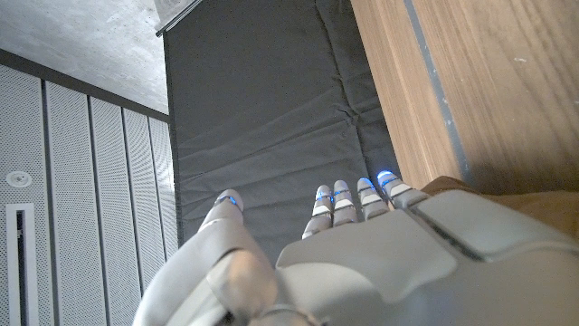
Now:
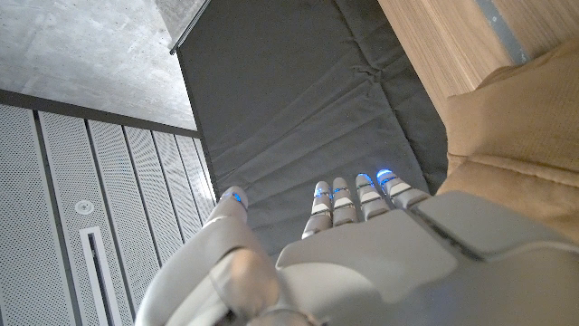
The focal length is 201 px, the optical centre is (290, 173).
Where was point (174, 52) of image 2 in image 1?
[160, 35]
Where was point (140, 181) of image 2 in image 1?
[97, 162]
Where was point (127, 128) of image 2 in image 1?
[93, 99]
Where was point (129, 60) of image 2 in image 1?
[108, 30]
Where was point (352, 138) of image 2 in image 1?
[322, 172]
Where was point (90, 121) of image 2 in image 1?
[49, 83]
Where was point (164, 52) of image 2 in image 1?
[149, 31]
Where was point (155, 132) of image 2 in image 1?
[126, 110]
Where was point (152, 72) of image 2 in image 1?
[132, 49]
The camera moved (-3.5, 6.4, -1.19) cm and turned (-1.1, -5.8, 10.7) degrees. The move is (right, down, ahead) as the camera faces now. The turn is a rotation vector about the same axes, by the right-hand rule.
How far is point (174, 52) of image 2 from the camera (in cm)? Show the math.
In image 1: (160, 35)
Lens distortion: small, but non-square pixels can throw off triangulation
Depth ≈ 113.9 cm
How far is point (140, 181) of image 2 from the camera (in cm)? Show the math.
In image 1: (97, 162)
Lens distortion: small
Corrected for the turn = (97, 162) rotated by (1.1, 5.8, -10.7) degrees = (134, 190)
Disparity in y = 190 - 181 = 9 px, too small to triangulate
Depth ≈ 137.9 cm
